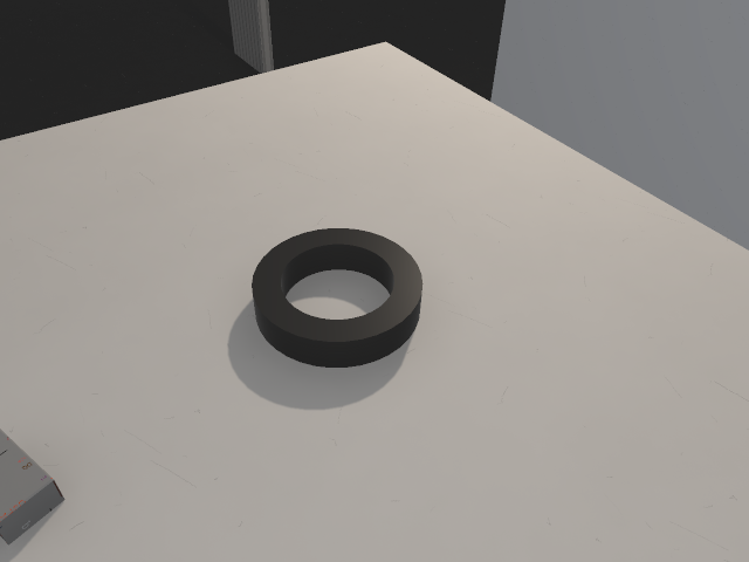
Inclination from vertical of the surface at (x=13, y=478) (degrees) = 90 deg
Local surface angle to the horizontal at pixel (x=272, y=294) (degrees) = 0 deg
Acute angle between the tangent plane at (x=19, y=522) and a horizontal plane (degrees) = 90 deg
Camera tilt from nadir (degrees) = 48 deg
